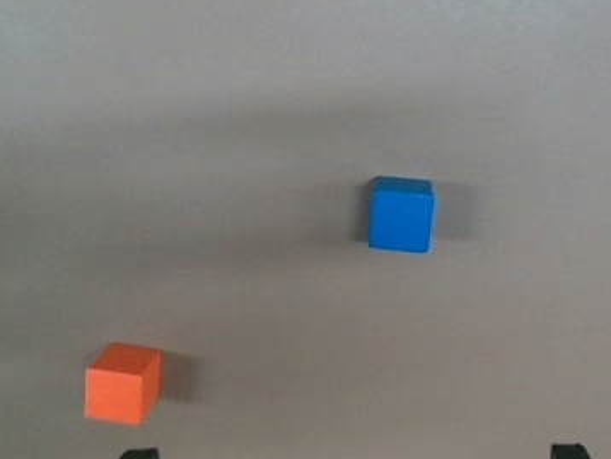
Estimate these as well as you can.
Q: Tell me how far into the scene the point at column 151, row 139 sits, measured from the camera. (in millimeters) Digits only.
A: 588
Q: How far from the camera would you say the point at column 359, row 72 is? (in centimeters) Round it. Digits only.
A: 54
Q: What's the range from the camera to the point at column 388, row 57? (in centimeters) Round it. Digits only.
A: 53
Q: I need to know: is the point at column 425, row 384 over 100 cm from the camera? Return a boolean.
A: False
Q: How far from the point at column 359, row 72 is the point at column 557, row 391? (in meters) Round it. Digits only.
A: 0.35
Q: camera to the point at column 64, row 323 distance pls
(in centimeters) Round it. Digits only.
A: 66
